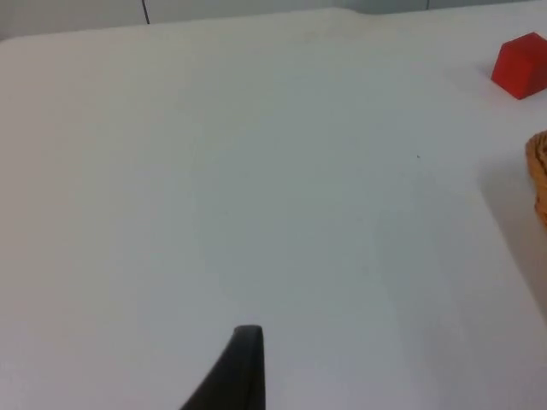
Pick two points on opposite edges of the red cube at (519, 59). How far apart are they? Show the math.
Physical span ≈ 6.8 cm
Edges: (519, 38), (519, 98)
Span in pixels = 98 − 38 = 60 px
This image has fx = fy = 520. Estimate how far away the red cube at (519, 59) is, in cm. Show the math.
Depth = focal length × physical span ÷ span in pixels = 520 × 6.8 ÷ 60 = 58.9 cm
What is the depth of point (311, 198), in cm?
52.1
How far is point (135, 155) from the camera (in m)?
0.57
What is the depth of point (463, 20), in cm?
72.1
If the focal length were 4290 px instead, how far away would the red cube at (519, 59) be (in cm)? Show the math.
Depth = focal length × physical span ÷ span in pixels = 4290 × 6.8 ÷ 60 = 486.2 cm
